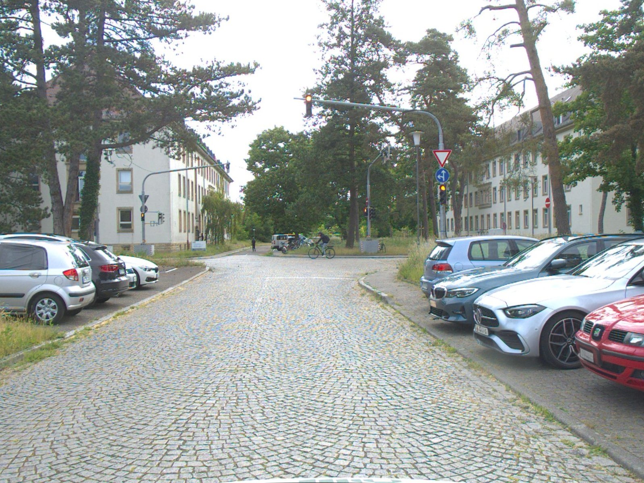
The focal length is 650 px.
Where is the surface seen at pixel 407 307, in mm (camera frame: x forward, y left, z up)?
(14226, -1871, -1376)

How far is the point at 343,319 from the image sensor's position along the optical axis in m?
12.1

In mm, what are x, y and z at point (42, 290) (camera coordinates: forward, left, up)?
(11790, 5101, -845)

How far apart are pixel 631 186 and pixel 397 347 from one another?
107ft

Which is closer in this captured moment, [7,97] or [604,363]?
[604,363]

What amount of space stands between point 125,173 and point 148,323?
51165mm

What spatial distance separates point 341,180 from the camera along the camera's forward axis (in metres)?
54.2

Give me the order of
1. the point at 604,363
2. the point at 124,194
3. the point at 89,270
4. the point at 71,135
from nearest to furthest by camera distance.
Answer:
the point at 604,363
the point at 89,270
the point at 71,135
the point at 124,194

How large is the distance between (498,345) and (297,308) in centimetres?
674

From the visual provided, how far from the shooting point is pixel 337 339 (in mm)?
9738

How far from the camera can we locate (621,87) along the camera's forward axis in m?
14.8

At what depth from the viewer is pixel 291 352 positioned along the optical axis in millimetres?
8750

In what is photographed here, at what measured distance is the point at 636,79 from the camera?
44.0ft

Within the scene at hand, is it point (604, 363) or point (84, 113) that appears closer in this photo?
point (604, 363)

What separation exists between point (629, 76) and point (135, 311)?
39.6 ft

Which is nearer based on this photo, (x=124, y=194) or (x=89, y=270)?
(x=89, y=270)

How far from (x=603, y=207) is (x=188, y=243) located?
42.3m

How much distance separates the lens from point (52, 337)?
10397 millimetres

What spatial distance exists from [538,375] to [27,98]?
94.9 ft

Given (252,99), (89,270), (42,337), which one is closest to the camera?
(42,337)

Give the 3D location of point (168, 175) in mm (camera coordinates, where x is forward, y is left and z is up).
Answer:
(60339, 14255, 5870)

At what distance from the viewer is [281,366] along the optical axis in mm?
7701

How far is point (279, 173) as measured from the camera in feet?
224
